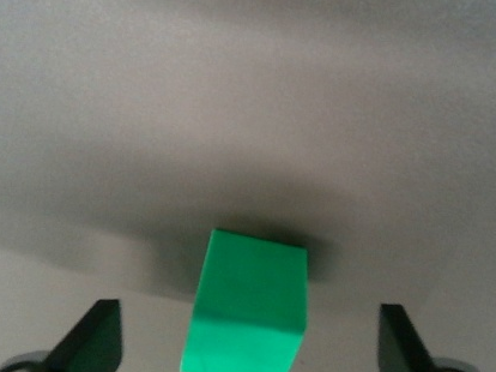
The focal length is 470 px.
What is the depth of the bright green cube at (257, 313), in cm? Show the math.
Real size ≈ 3.3 cm
Edges: (195, 300), (306, 324)
Apparent size = √((306 − 195)² + (324 − 300)²) = 114 px
Depth = focal length × real size / apparent size = 470 × 3.3 / 114 = 13.6 cm
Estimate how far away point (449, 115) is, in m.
0.129
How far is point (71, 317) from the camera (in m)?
0.181
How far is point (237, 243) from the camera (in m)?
0.154
